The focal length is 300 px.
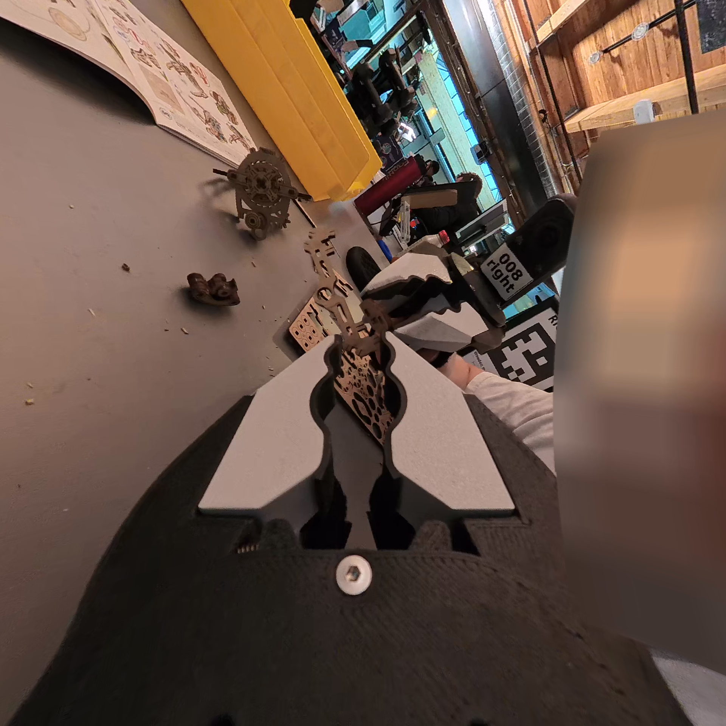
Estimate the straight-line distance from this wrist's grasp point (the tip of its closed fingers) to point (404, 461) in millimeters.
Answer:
88

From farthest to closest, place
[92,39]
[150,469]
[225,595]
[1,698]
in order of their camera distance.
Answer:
1. [92,39]
2. [150,469]
3. [1,698]
4. [225,595]

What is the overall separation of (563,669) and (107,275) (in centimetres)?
19.2

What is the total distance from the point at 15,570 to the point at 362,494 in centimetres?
18.1

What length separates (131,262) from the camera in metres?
0.153

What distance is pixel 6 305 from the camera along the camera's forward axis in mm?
105

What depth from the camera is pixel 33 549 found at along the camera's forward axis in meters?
0.086

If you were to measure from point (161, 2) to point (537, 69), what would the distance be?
21.435ft

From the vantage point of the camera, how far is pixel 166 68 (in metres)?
0.261

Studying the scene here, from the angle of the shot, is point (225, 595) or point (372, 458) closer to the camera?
point (225, 595)

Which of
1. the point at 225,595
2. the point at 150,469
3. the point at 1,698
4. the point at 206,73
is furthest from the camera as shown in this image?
the point at 206,73

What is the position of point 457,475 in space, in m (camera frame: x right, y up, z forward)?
(0.022, -0.026, 0.070)

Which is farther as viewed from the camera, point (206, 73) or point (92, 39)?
point (206, 73)

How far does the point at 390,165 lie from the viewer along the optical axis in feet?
5.739

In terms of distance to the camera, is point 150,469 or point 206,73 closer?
point 150,469

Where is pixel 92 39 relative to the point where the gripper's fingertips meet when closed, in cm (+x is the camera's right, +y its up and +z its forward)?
(-15.5, 17.1, 2.2)

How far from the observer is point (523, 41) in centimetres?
437.6

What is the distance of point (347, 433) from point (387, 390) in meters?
0.155

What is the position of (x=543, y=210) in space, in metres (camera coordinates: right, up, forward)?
(0.129, 0.109, 0.218)

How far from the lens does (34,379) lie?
0.102 m

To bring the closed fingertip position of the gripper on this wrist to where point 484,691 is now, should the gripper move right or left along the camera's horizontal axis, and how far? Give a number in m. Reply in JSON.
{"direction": "right", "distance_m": 0.016}

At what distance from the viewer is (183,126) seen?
24.2 centimetres

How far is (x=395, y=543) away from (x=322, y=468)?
18.2 cm

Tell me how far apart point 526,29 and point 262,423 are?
22.397 ft

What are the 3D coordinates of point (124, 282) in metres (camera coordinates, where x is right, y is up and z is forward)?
(-0.113, 0.038, 0.145)

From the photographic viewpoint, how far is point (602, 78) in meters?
4.032

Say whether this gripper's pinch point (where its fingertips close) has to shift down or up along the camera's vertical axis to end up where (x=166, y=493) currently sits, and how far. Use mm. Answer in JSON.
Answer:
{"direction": "down", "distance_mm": 43}
